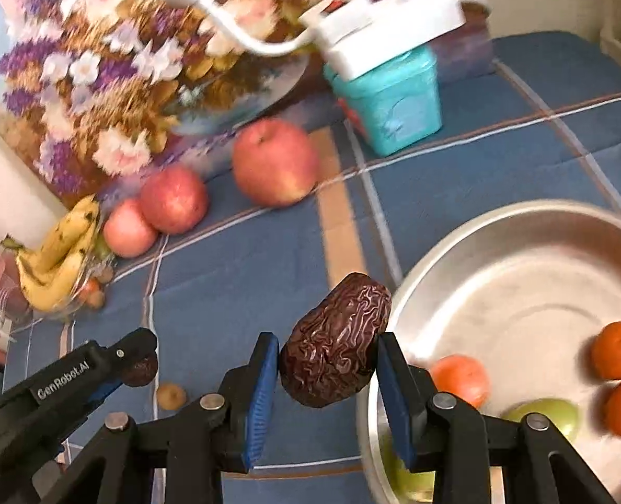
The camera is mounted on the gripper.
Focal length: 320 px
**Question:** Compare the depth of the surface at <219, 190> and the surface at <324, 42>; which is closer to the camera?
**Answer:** The surface at <324, 42>

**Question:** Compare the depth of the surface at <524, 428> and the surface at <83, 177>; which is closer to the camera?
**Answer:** The surface at <524, 428>

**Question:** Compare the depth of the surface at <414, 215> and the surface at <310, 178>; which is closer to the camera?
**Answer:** The surface at <414, 215>

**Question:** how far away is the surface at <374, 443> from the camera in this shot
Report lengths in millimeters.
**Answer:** Approx. 148 millimeters

